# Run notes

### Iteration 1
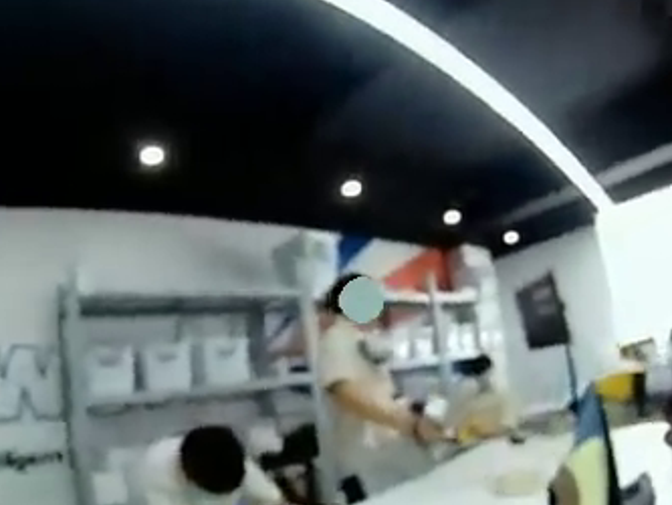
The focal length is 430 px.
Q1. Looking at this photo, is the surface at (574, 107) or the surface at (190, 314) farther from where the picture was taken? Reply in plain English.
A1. My answer is the surface at (574, 107).


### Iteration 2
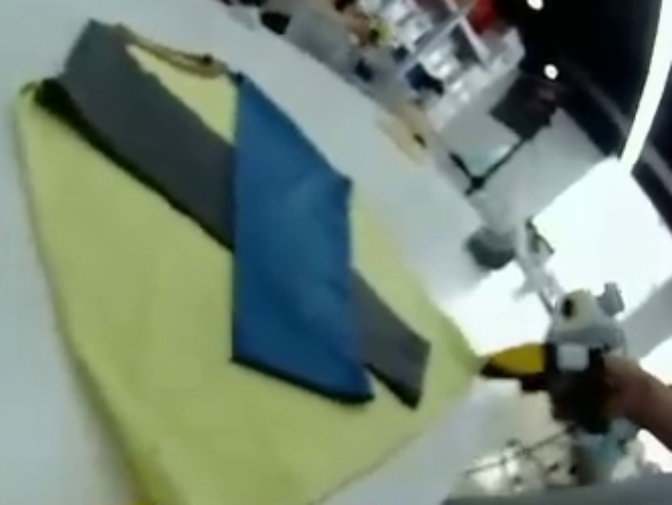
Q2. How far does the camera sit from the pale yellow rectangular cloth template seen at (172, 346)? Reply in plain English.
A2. It's roughly 0.16 metres from the lens.

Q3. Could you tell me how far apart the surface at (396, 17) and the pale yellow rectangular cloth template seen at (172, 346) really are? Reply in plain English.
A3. About 3.57 metres.


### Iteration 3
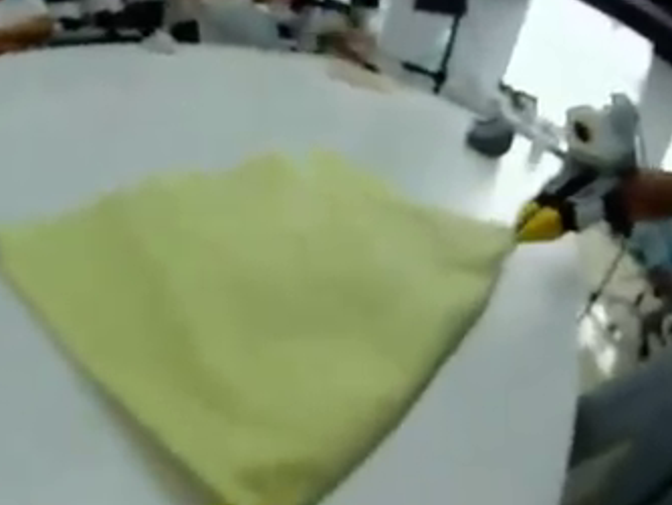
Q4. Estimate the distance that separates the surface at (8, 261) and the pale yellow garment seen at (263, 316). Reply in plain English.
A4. Looks like 0.14 metres.

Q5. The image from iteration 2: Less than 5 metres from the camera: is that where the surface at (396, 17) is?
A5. yes

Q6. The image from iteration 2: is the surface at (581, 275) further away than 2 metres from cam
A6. yes

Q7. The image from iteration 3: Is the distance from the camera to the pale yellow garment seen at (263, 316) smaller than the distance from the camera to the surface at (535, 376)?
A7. yes

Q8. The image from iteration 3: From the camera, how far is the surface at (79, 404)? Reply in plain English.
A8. It's about 0.13 metres away.

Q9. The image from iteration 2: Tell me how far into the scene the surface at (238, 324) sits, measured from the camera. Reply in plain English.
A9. 0.19 metres.

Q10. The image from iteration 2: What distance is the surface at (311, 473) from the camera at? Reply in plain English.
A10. It's about 0.17 metres away.

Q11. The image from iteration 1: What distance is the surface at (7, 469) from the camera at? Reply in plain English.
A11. It's 1.71 metres away.

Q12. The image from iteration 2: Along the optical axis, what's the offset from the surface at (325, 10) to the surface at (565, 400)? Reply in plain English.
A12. Depth difference is -1.04 metres.

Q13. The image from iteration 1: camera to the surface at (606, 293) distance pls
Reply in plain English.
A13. I'd say 4.81 metres.

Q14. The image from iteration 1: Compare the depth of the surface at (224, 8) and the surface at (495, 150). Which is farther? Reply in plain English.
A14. The farther one is the surface at (495, 150).

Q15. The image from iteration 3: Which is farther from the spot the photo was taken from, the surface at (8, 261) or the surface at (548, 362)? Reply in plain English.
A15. I think the surface at (548, 362).

